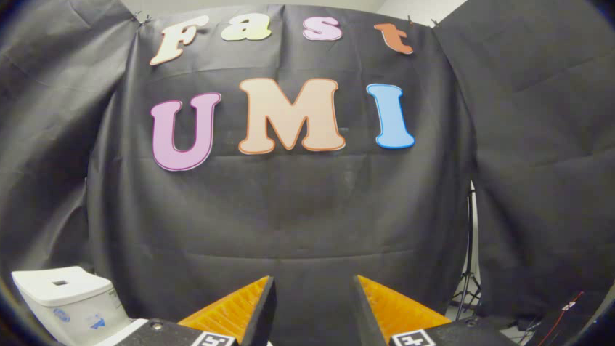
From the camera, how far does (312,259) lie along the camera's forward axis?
2.070 feet

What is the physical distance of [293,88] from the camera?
2.334ft

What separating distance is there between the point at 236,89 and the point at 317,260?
0.663m

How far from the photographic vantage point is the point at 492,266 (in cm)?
63.6

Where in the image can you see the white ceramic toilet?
(74,312)

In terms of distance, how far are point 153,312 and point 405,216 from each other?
99.2 cm

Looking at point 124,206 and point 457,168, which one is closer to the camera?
point 124,206

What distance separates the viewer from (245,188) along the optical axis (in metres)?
0.658

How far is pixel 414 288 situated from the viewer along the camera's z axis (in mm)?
659

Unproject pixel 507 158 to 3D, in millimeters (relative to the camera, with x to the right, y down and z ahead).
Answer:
(732, -60, 624)

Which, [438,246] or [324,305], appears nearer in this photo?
[324,305]

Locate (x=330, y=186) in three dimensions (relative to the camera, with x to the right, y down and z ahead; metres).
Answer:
(0.065, 0.045, 0.679)

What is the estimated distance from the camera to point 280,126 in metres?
0.686

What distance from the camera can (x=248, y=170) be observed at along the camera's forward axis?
66.5 centimetres

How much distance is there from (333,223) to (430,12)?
63.04 inches

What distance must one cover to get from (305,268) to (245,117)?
54.7 cm

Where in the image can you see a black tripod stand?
[467,283]

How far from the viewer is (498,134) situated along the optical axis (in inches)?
25.98

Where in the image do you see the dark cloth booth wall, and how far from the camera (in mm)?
[286,232], 644 mm
